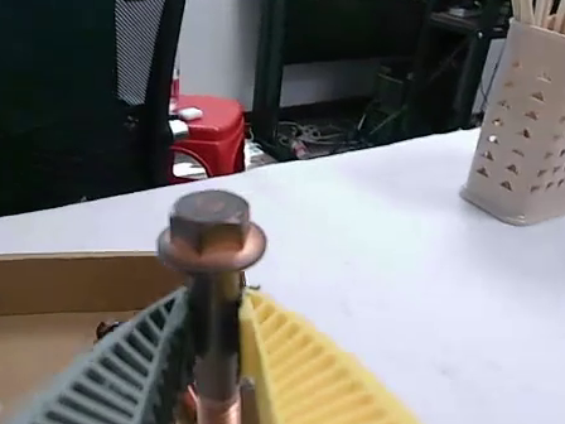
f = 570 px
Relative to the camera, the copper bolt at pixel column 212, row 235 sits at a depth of 11 cm.
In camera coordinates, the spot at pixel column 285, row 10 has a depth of 197 cm.
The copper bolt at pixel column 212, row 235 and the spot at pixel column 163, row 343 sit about 2 cm from each other.
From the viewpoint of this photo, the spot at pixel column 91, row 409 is 9 cm away.
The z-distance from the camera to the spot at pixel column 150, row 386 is 10 cm.
